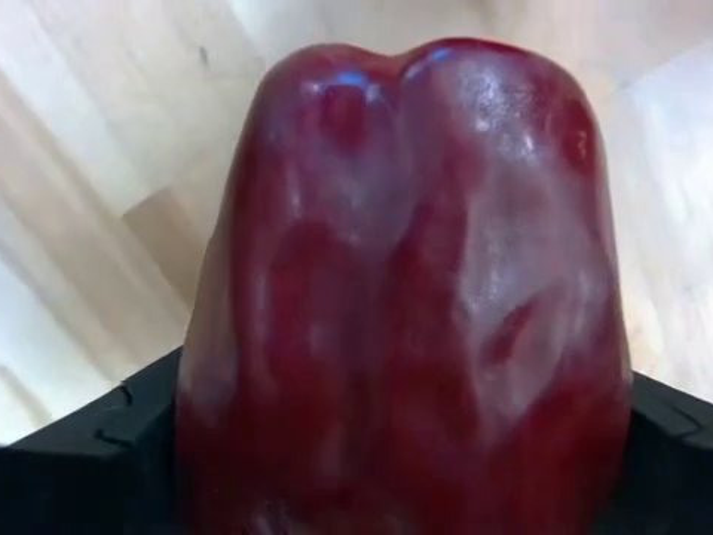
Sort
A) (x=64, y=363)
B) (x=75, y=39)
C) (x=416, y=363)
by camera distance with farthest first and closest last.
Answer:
(x=64, y=363) → (x=75, y=39) → (x=416, y=363)

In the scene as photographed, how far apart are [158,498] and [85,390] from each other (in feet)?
0.208

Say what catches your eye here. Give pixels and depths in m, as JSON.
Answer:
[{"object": "dark red fruit", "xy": [404, 268], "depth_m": 0.065}]

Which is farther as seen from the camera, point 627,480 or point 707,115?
point 707,115

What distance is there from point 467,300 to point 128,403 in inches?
1.93

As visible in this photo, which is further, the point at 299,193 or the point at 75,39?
the point at 75,39

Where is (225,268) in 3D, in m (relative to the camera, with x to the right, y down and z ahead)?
(-0.019, 0.000, 0.069)

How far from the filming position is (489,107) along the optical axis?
0.067 meters

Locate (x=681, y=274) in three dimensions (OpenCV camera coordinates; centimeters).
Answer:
(7.9, 0.2, 12.1)

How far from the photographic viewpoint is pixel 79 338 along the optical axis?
10.9cm

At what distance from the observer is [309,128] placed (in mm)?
67

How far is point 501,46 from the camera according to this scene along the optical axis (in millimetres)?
70

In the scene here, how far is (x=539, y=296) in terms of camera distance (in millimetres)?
68

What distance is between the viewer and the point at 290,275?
6.6 centimetres

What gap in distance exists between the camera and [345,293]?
6.6 cm

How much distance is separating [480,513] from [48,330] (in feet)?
0.326

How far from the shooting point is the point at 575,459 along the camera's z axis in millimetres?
67
